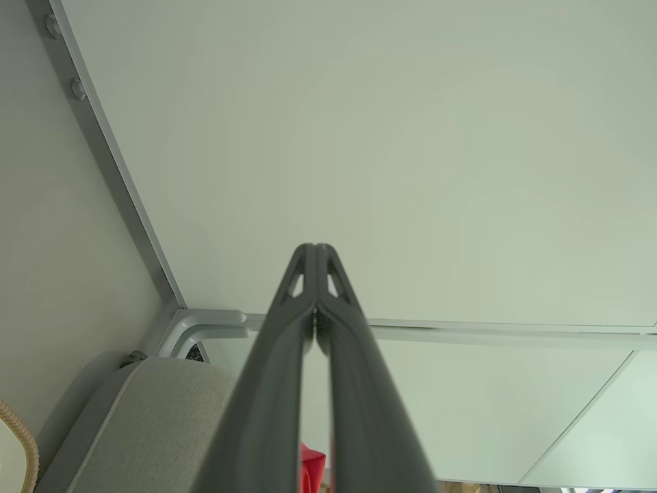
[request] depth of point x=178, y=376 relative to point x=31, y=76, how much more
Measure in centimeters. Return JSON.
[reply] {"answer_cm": 16.2}
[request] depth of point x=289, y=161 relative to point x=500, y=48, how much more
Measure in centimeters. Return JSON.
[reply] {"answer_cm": 13.1}
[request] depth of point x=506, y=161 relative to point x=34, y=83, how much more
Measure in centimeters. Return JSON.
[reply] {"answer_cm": 14.1}
